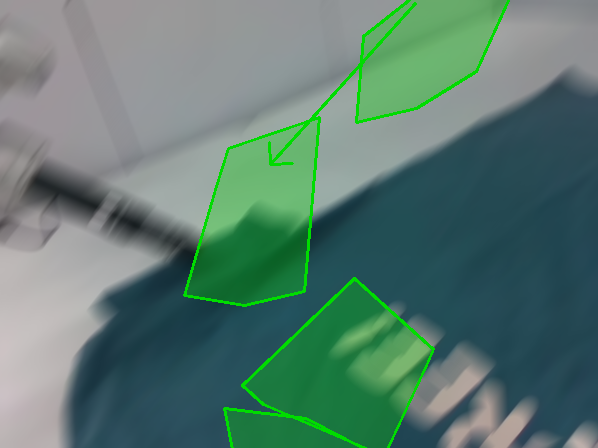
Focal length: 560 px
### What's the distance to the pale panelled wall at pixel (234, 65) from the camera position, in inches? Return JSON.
{"answer_in": 35.4}

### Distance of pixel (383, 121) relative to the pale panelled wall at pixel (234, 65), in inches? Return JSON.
{"answer_in": 10.6}

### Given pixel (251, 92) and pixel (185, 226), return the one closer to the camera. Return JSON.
{"answer": "pixel (185, 226)"}

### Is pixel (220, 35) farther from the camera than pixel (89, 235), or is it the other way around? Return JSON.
{"answer": "pixel (220, 35)"}

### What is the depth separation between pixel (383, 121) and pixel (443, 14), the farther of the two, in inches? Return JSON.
{"answer_in": 12.7}

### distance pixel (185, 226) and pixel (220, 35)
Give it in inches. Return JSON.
{"answer_in": 14.6}

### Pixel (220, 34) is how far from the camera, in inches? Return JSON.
{"answer_in": 34.2}

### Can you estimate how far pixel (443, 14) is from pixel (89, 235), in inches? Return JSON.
{"answer_in": 31.7}

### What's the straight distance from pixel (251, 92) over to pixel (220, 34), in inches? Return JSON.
{"answer_in": 4.2}

